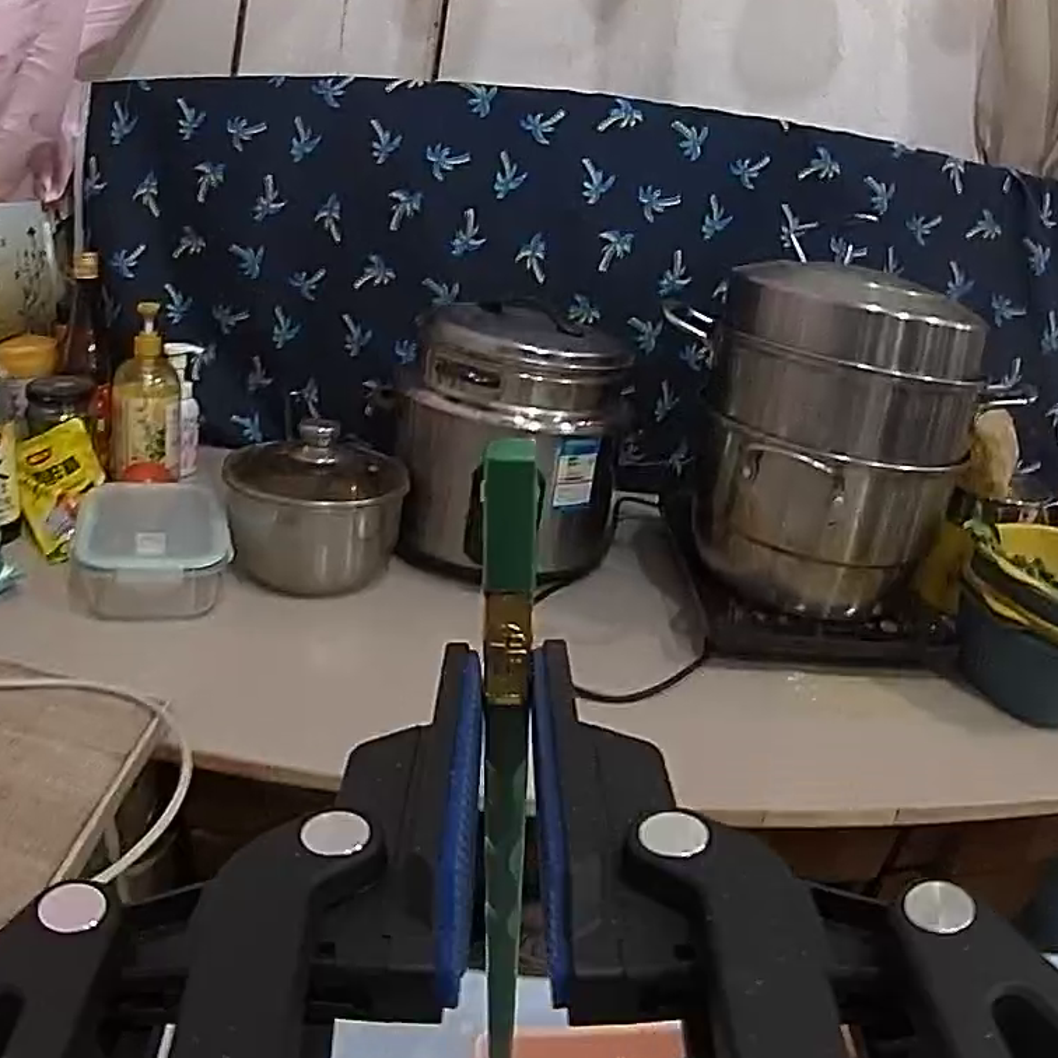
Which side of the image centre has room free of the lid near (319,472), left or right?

right

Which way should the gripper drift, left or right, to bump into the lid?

left

